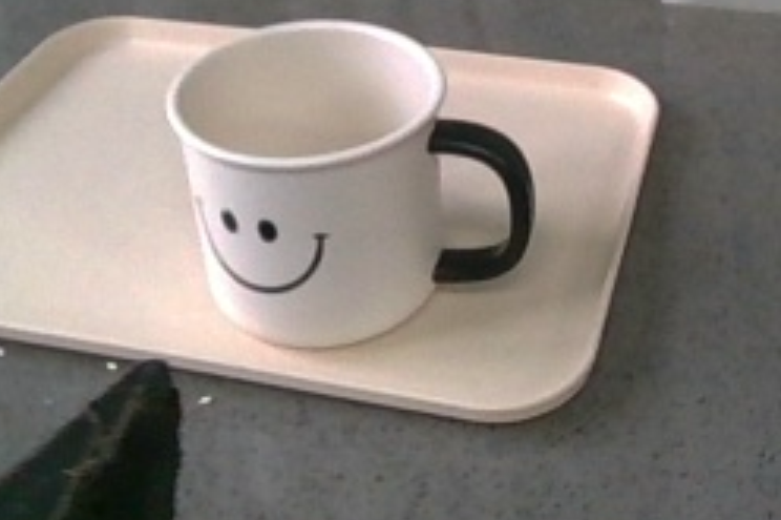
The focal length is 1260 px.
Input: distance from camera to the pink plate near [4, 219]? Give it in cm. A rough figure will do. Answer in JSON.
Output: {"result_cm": 51}
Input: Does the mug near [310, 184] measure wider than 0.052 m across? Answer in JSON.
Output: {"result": true}
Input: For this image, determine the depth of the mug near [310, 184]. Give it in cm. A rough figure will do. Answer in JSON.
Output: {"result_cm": 39}
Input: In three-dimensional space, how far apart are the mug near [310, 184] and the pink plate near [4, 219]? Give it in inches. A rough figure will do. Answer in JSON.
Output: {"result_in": 8}
